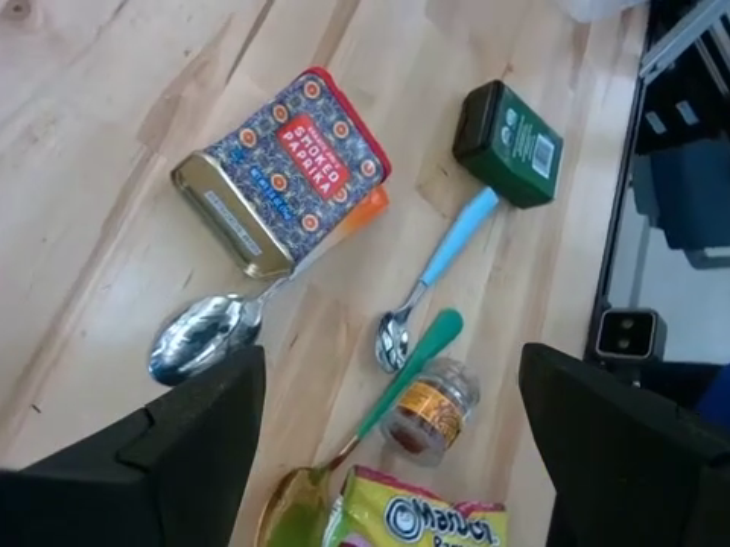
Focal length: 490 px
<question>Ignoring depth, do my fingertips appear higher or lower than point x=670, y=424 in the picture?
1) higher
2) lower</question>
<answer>1</answer>
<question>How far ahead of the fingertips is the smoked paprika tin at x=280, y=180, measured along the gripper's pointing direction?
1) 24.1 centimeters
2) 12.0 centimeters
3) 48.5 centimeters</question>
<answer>2</answer>
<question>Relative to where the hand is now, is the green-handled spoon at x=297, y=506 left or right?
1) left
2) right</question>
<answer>1</answer>
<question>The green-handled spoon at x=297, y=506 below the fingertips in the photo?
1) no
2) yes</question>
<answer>2</answer>
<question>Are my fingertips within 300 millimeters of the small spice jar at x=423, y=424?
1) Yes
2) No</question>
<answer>1</answer>
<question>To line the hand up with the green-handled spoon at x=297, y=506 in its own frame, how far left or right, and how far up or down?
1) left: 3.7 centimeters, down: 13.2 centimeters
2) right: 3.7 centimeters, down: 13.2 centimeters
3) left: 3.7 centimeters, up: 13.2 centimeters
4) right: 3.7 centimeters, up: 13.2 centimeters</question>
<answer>1</answer>
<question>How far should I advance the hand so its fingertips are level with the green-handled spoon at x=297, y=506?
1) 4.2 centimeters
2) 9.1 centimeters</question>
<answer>2</answer>
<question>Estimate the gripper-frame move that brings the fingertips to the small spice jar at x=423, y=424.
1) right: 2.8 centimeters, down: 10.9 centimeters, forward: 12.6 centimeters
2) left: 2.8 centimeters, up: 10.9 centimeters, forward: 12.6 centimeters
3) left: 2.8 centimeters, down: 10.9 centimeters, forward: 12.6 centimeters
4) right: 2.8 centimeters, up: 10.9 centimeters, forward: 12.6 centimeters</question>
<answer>1</answer>
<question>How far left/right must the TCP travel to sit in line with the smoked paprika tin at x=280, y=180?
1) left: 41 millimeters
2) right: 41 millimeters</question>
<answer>1</answer>
